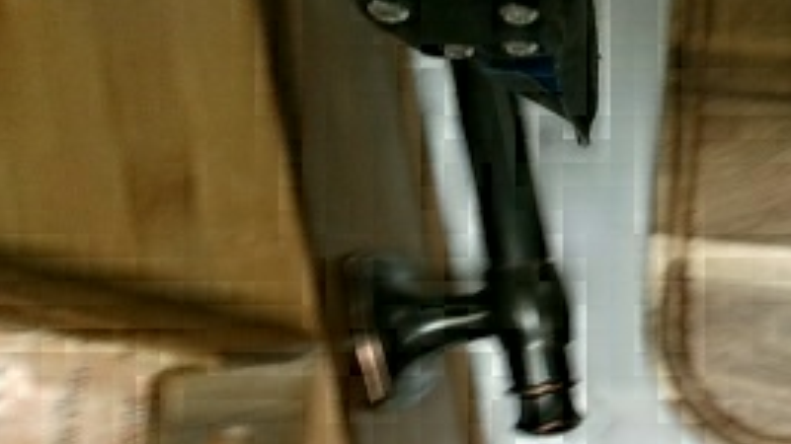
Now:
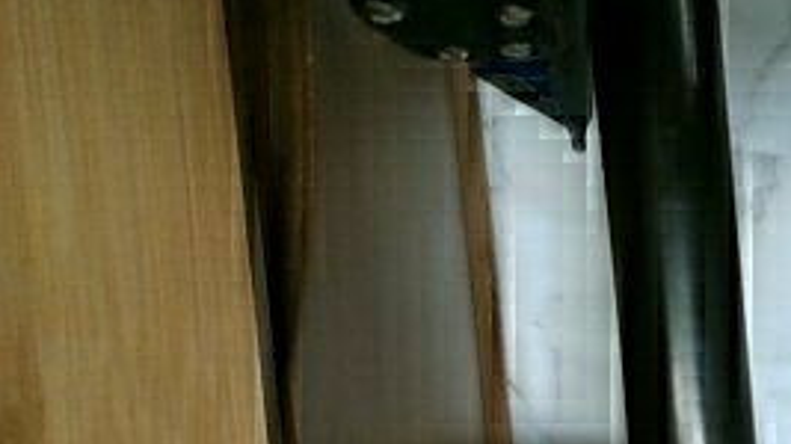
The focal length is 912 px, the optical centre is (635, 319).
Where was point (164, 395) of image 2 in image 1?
[247, 168]
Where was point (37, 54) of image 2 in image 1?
[182, 30]
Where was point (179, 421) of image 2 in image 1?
[254, 178]
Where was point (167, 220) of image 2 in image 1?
[242, 94]
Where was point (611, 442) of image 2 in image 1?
hidden
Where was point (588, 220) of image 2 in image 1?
hidden
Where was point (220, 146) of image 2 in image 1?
[261, 61]
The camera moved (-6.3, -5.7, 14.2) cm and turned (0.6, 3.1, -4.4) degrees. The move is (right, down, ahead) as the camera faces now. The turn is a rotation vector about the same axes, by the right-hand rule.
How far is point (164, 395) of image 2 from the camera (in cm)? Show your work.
In image 1: (247, 168)
Lens distortion: small
Corrected for the turn = (247, 168) rotated by (-0.6, -3.1, 4.4) degrees = (201, 142)
Shift in y = 142 - 395 = -253 px
Pixels from centre = 142 - 319 = -177 px
Depth = (focal length * move down - pixels from centre * move ahead) / shift = (912 * (-5.7) - (-177) * 14.2) / (-253) = (-5198.4 - (-2513.4)) / (-253) = -2685 / (-253) = 10.6 cm
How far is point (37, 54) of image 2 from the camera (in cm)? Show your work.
In image 1: (182, 30)
Lens distortion: small
Corrected for the turn = (182, 30) rotated by (-0.6, -3.1, 4.4) degrees = (145, -4)
Shift in x = 145 - 37 = 108 px
Pixels from centre = 145 - 635 = -490 px
Depth = (focal length * move right - pixels from centre * move ahead) / shift = (912 * (-6.3) - (-490) * 14.2) / 108 = (-5745.6 - (-6958)) / 108 = 1212.4 / 108 = 11.2 cm
